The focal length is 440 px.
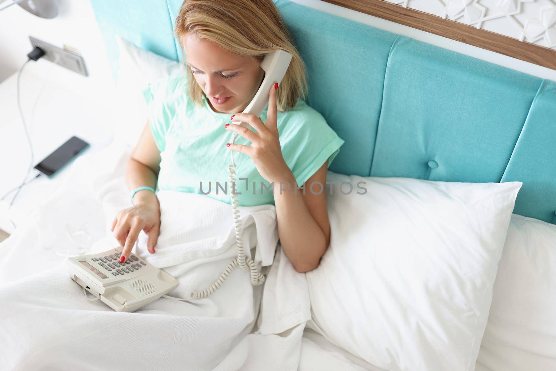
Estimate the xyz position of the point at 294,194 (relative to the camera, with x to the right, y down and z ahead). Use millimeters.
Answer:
(40, 21, 1067)

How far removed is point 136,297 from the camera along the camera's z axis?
99 cm

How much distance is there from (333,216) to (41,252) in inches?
33.4

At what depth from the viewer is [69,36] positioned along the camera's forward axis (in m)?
1.71

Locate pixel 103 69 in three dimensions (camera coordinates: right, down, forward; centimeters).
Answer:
(-69, -46, 176)

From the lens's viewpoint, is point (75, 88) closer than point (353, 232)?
No

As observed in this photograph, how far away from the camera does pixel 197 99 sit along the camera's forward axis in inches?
47.8

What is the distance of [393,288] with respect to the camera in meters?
1.01

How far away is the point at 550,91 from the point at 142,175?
108cm

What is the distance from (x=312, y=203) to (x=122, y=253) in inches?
19.4

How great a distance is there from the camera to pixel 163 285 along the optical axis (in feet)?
3.46

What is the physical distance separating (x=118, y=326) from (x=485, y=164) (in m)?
0.88

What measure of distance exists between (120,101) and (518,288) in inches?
51.6

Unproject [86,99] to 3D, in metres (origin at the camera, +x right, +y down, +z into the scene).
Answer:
(-0.80, -0.36, 1.86)

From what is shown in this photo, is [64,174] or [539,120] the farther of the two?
[64,174]

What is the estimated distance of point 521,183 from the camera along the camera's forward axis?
0.97 meters

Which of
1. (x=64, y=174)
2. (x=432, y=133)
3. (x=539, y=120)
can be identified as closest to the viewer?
(x=539, y=120)

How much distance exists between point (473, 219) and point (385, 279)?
24 cm

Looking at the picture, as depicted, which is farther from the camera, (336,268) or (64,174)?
(64,174)

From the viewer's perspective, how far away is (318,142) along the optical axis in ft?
3.68

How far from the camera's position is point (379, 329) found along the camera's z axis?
102 centimetres

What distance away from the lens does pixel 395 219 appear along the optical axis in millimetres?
1050

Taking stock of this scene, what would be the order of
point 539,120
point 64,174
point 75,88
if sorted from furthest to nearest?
point 75,88 → point 64,174 → point 539,120
